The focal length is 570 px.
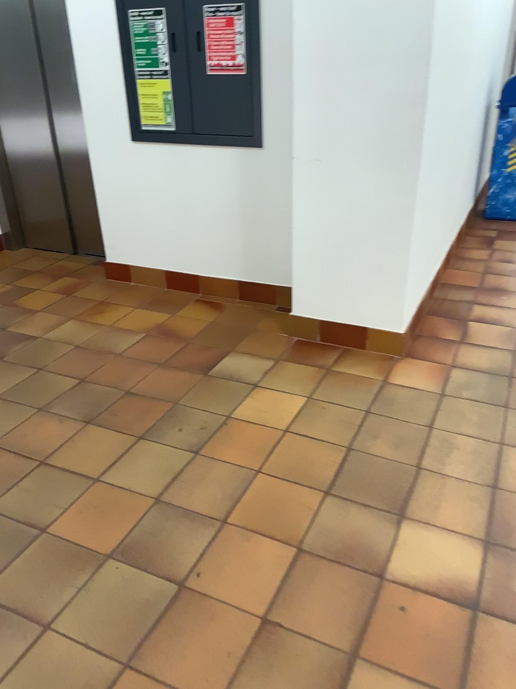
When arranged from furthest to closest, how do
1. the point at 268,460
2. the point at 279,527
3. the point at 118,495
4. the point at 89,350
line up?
the point at 89,350 → the point at 268,460 → the point at 118,495 → the point at 279,527

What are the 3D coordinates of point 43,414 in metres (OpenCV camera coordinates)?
(-0.87, 0.31, 2.32)

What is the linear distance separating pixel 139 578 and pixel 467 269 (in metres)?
2.88

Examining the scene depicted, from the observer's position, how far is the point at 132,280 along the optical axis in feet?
11.8

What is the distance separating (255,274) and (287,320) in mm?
402

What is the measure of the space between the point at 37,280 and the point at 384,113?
2486 mm

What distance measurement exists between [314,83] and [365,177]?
429mm

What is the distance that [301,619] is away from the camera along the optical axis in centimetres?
148

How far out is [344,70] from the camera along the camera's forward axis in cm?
225

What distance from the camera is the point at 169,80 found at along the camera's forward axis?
2.94 metres

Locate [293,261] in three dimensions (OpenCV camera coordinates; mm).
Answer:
(173, -363, 2738)

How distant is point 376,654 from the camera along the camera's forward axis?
139 centimetres

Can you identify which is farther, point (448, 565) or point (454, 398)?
point (454, 398)

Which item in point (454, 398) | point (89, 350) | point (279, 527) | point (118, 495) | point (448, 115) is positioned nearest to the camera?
point (279, 527)

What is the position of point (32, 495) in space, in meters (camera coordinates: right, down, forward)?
(-0.75, 0.53, 1.90)

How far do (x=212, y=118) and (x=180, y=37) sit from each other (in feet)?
1.32

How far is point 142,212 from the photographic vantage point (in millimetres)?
3391

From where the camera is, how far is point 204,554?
1664 mm

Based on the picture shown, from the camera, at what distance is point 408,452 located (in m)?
2.06

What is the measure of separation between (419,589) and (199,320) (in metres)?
1.88

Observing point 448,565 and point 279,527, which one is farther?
point 279,527

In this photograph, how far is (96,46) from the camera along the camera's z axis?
10.00 ft

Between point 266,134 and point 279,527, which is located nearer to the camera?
point 279,527
